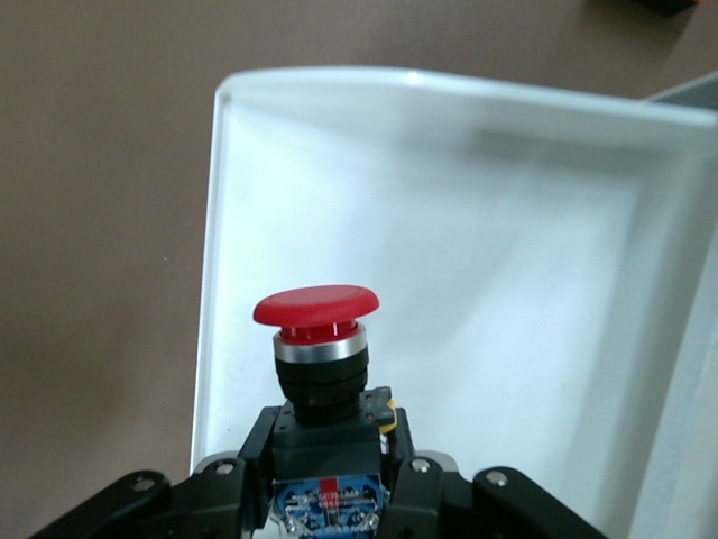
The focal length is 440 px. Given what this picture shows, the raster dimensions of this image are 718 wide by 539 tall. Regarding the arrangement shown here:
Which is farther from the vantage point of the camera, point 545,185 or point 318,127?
point 545,185

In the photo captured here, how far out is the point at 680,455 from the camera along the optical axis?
0.29 m

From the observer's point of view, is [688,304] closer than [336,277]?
No

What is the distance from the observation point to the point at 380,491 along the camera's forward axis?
0.13 metres

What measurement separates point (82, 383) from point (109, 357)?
37 millimetres

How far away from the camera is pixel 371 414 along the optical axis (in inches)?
5.38

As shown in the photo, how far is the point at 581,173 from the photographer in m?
0.24

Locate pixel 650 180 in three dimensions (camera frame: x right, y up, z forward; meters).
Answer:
(0.160, 0.051, 0.239)

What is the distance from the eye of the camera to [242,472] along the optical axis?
0.377 feet

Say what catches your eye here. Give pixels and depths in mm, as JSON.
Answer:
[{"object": "red button", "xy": [318, 338], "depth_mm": 132}]

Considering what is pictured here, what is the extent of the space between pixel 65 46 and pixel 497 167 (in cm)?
34.1

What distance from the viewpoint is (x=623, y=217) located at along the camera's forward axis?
9.73 inches

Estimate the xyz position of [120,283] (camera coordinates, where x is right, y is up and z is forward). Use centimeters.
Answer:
(-20.8, -1.1, 37.3)

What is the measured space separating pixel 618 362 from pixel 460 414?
104mm

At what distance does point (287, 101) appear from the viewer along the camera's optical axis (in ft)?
0.66

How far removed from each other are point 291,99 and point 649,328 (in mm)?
246

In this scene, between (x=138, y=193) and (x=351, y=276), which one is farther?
(x=138, y=193)

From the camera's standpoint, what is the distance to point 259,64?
339 millimetres
